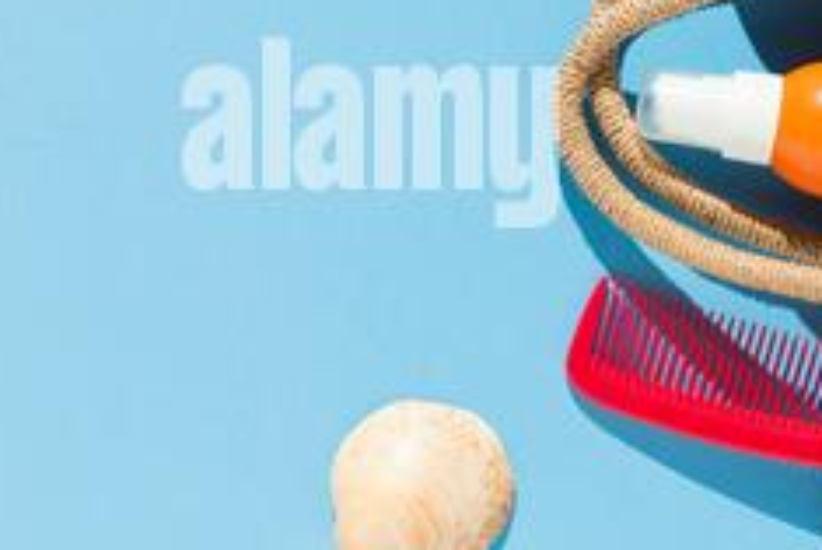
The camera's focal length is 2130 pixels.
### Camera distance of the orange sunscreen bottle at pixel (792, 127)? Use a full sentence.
The orange sunscreen bottle at pixel (792, 127) sits 84.3 cm from the camera.

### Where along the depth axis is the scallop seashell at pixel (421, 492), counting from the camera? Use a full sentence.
The scallop seashell at pixel (421, 492) has a depth from the camera of 89.5 cm.

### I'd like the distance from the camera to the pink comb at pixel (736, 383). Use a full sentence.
In camera coordinates, the pink comb at pixel (736, 383) has a depth of 90.2 cm.

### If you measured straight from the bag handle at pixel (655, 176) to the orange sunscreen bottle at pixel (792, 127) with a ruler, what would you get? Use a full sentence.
A string stretched from the bag handle at pixel (655, 176) to the orange sunscreen bottle at pixel (792, 127) would measure 7.1 cm.

